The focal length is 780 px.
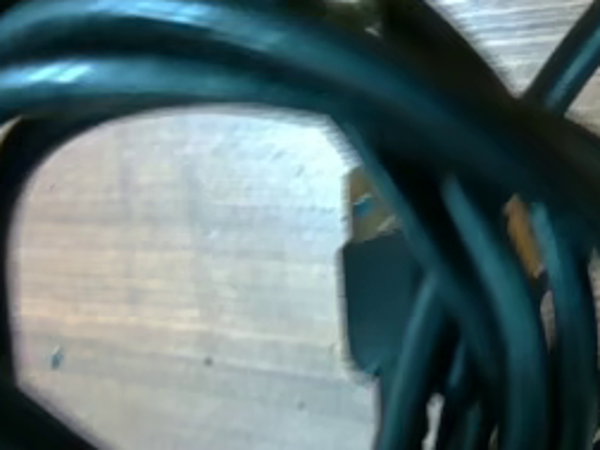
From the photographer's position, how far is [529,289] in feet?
0.294

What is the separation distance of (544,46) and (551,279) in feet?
0.475

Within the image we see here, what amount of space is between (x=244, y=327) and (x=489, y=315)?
21.6cm

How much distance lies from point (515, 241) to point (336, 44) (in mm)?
31

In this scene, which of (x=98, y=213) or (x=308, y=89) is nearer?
(x=308, y=89)

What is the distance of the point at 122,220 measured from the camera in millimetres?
340

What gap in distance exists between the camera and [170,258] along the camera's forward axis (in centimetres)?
32.3

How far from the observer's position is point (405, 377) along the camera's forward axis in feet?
0.330

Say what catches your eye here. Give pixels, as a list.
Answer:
- cables (503, 217)

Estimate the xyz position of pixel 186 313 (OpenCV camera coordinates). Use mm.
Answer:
(-43, 35, 320)

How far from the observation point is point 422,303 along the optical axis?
98mm

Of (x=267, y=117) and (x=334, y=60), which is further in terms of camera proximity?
(x=267, y=117)

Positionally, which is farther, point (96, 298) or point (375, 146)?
point (96, 298)

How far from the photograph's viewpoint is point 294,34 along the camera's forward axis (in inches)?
3.14

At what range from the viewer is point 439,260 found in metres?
0.091

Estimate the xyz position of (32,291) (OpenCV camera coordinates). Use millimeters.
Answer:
(-118, 31, 384)

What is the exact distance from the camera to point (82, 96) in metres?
0.091
